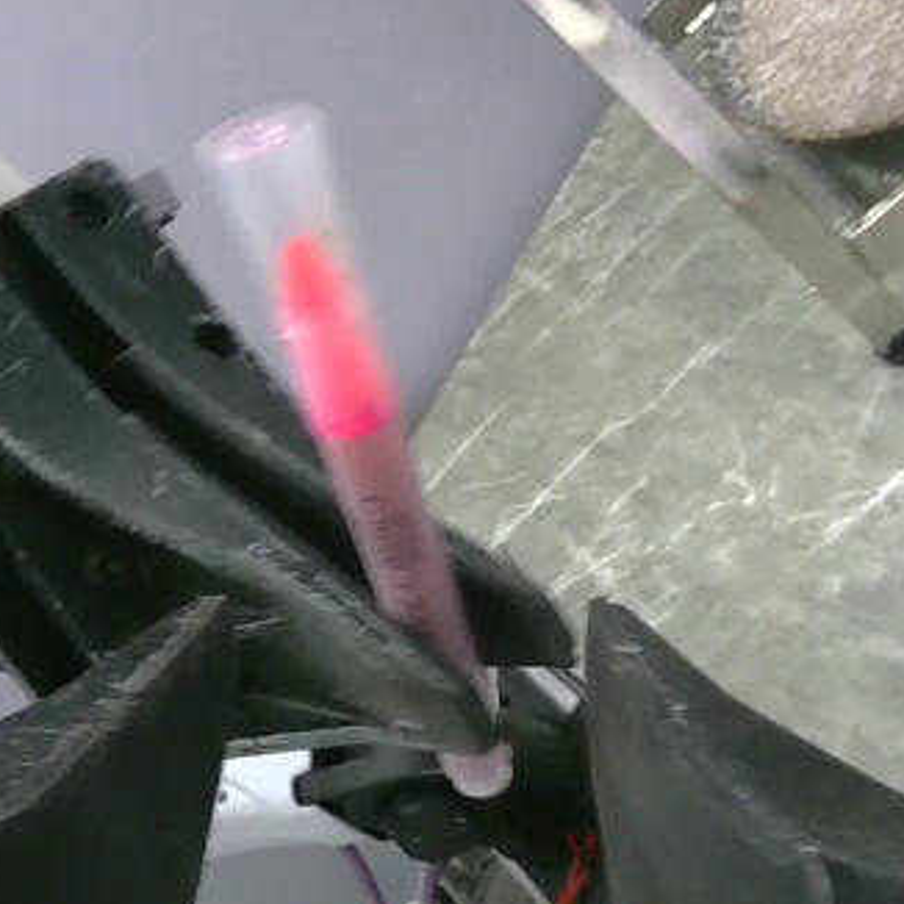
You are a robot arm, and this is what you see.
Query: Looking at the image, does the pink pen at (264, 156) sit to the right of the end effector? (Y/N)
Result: N
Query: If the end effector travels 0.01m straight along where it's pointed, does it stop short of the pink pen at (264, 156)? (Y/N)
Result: Y
